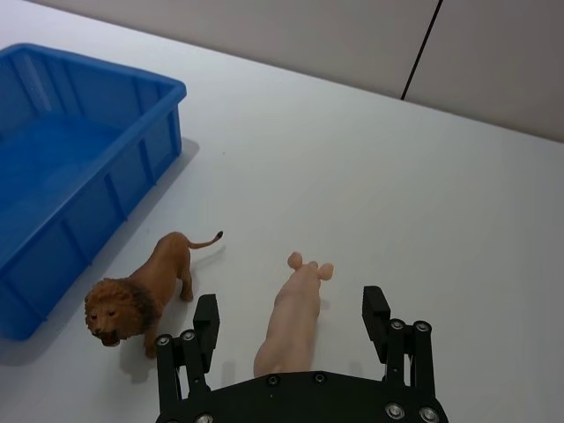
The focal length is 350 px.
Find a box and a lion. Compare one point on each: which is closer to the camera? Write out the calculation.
Box: pixel (132, 77), depth ≈ 32.3 cm
Lion: pixel (141, 290), depth ≈ 18.7 cm
Comparison: 18.7 < 32.3
Answer: lion
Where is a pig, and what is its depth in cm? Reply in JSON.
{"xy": [296, 317], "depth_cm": 21.4}
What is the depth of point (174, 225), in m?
0.299
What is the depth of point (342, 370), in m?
0.229
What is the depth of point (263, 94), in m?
0.462
